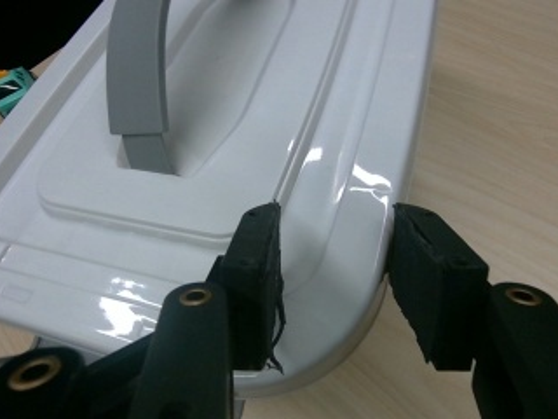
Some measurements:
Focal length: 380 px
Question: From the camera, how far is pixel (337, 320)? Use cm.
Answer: 9.5 cm.

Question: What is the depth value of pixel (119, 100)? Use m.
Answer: 0.187 m.

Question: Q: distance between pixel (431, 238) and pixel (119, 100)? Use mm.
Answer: 163 mm.

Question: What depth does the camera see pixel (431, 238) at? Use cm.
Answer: 8.2 cm.

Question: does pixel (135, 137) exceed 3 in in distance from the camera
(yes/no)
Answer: Yes.

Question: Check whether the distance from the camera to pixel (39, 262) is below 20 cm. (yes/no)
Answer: Yes.

